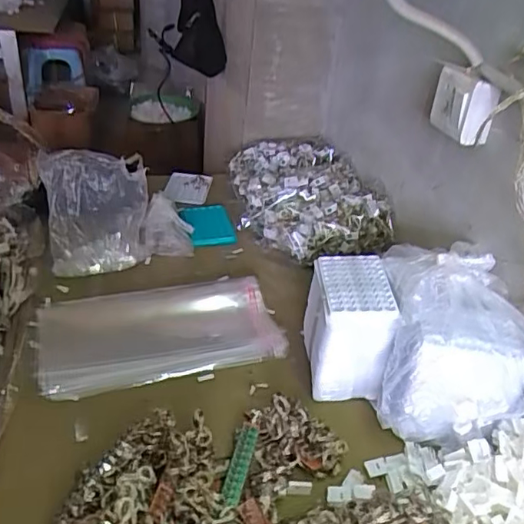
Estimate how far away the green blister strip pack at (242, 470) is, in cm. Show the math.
Endpoints: (251, 424), (227, 505)
Physical size: about 9.8 cm
Size in the image = sqrt((251 - 227)^2 + (505 - 424)^2) = 84 px
Focal length: about 560 px
Distance from the camera = focal length * physical size / size in the image = 560 * 9.8 / 84 = 65.3 cm
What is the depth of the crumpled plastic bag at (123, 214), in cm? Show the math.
Endpoints: (48, 230), (193, 230)
Physical size: about 24.9 cm
Size in the image = 193 - 48 = 145 px
Distance from the camera = focal length * physical size / size in the image = 560 * 24.9 / 145 = 96.2 cm
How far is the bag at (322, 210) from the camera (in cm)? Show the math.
Endpoints: (238, 197), (388, 198)
Physical size: about 30.4 cm
Size in the image = sqrt((388 - 238)^2 + (198 - 197)^2) = 150 px
Distance from the camera = focal length * physical size / size in the image = 560 * 30.4 / 150 = 113.5 cm
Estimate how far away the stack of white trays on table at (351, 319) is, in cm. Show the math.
Endpoints: (351, 256), (351, 399)
Physical size: about 19.4 cm
Size in the image = 399 - 256 = 143 px
Distance from the camera = focal length * physical size / size in the image = 560 * 19.4 / 143 = 76.0 cm
